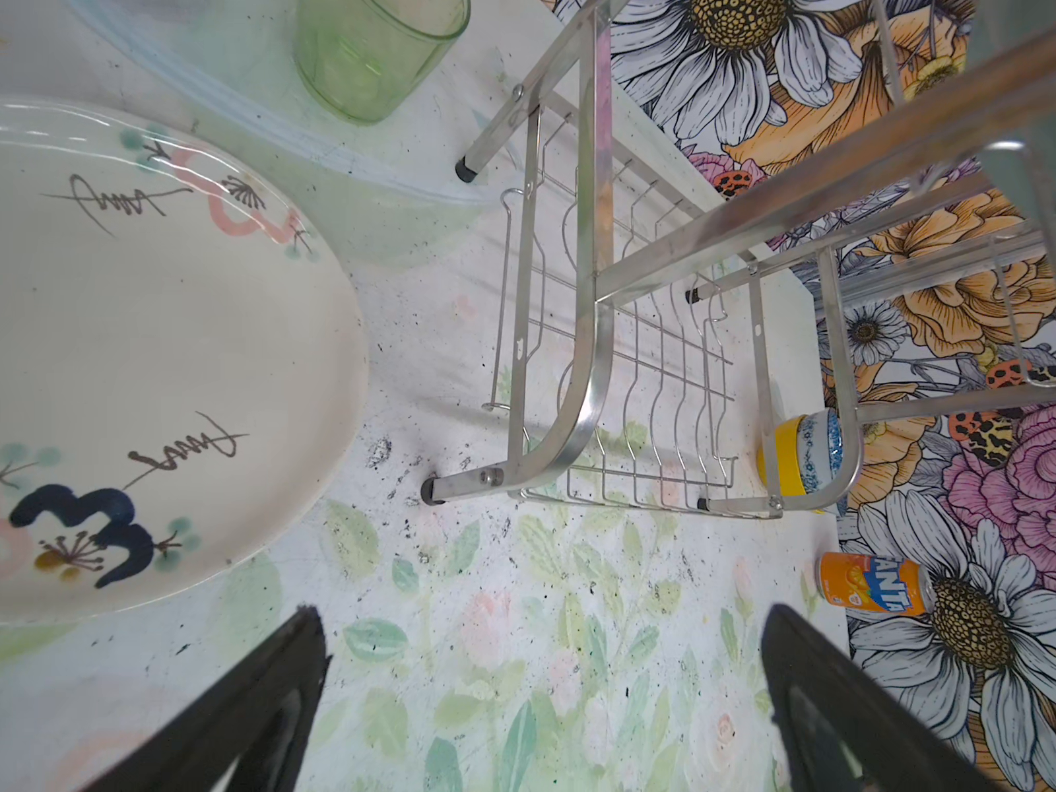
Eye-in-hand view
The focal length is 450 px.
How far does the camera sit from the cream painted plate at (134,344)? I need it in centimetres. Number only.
19.8
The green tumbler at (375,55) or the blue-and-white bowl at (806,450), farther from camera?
blue-and-white bowl
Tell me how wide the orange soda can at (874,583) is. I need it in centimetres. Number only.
6.9
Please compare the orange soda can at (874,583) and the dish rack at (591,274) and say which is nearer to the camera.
dish rack
